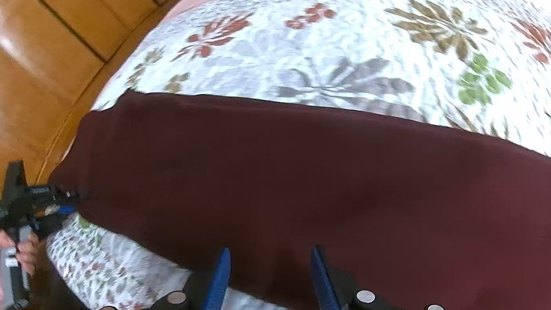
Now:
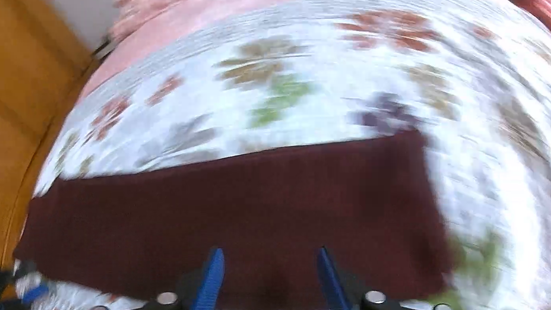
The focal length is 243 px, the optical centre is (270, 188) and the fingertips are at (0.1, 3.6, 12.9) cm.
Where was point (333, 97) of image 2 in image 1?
[527, 102]
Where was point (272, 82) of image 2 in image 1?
[459, 55]
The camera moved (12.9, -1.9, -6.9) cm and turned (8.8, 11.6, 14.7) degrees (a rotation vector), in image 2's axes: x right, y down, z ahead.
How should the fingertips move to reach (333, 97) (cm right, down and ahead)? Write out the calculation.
Match in image 1: (527, 102)
Lens distortion: too large to triangulate
Estimated depth ≈ 25.3 cm
Right of the camera ≈ 7.1 cm
Down from the camera ≈ -10.2 cm
Offset = (right, down, depth) - fingertips = (7.1, -10.2, 25.3) - (0.1, 3.6, 12.9) = (7.0, -13.8, 12.4) cm
Between the fingers? no
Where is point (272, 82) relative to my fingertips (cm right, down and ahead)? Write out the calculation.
Match in image 1: (459, 55)
Lens distortion: too large to triangulate
Estimated depth ≈ 30.0 cm
Right of the camera ≈ 0.3 cm
Down from the camera ≈ -14.0 cm
Offset = (right, down, depth) - fingertips = (0.3, -14.0, 30.0) - (0.1, 3.6, 12.9) = (0.2, -17.6, 17.1) cm
Between the fingers? no
